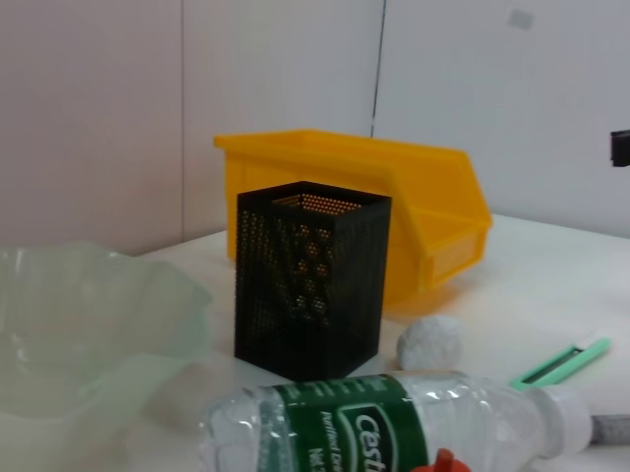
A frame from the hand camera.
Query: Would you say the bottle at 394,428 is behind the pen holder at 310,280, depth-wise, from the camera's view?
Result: no
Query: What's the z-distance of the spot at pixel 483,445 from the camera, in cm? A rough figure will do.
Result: 24 centimetres
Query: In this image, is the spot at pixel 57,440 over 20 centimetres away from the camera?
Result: yes
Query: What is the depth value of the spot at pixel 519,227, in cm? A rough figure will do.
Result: 78 centimetres
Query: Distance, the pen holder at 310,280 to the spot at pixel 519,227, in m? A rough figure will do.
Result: 0.51 metres
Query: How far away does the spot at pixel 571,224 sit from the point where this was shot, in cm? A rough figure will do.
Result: 81 centimetres
